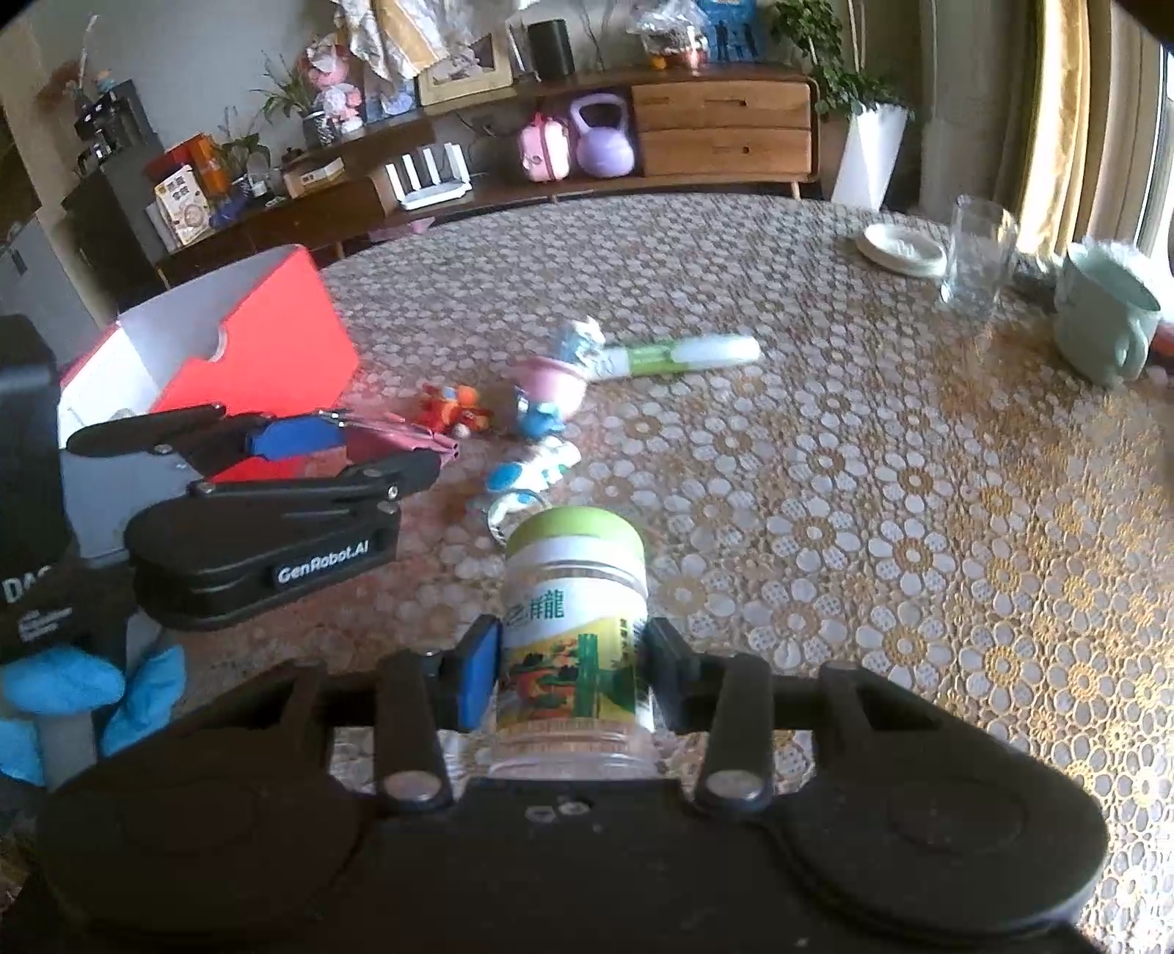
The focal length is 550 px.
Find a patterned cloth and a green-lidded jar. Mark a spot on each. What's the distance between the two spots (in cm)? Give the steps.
Patterned cloth: at (907, 494), depth ≈ 23.0 cm
Green-lidded jar: at (572, 693), depth ≈ 11.3 cm
Difference across the image ≈ 16.7 cm
Depth difference = 23.0 - 11.3 = 11.7 cm
Total distance = sqrt(difference across the image^2 + depth difference^2) = sqrt(16.7^2 + 11.7^2) = 20.4 cm
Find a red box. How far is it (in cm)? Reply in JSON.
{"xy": [254, 336], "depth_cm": 27.3}
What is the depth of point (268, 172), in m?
1.62
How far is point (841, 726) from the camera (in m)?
0.07
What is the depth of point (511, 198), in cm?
150.0
